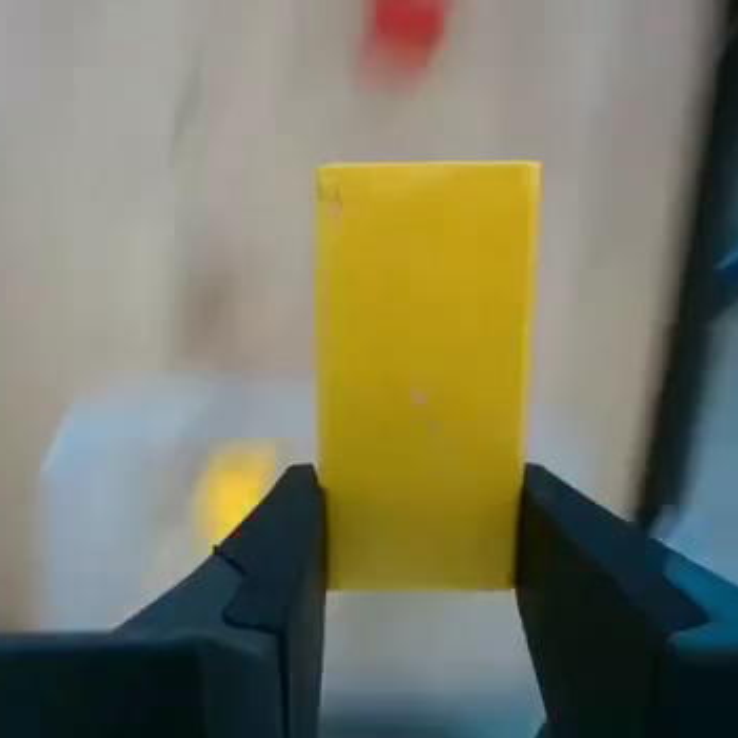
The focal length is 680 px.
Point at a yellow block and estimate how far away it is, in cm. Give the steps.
Position in the image: (427, 366)
Edge pixels: (427, 162), (427, 587)
Apparent span = 587 − 162 = 425 px
Real span ≈ 5.6 cm
Distance = focal length × real span ÷ apparent span = 680 × 5.6 ÷ 425 = 9.0 cm
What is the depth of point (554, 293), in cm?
34.4
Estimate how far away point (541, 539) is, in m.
0.086
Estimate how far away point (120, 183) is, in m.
0.307
